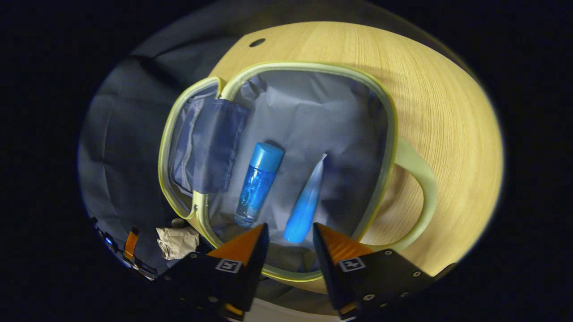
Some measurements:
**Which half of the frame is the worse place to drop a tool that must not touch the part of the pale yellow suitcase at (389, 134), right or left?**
right

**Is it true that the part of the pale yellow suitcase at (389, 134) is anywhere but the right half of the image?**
no

